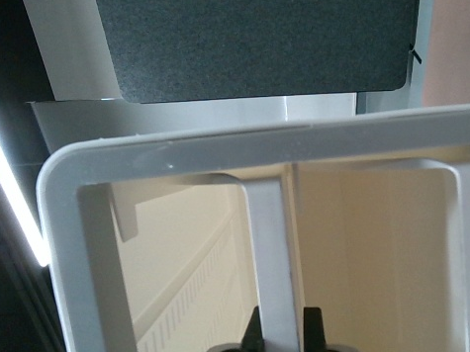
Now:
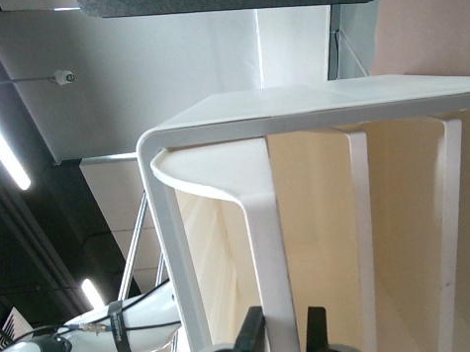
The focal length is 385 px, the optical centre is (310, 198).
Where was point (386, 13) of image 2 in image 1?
[436, 70]
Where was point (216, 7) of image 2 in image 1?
[247, 94]
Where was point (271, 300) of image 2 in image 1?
moved
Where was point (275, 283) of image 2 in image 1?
moved
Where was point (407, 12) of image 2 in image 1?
[467, 62]
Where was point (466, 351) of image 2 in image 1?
out of view
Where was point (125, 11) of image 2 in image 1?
[161, 97]
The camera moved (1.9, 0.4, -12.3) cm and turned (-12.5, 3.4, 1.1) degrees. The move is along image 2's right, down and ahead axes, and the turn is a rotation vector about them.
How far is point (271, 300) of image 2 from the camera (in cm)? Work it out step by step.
Match in image 1: it moved, so can't triangulate
Depth by eye ~ 14.8 cm
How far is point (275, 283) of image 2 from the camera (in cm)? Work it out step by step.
Match in image 1: it moved, so can't triangulate
Depth by eye ~ 14.7 cm
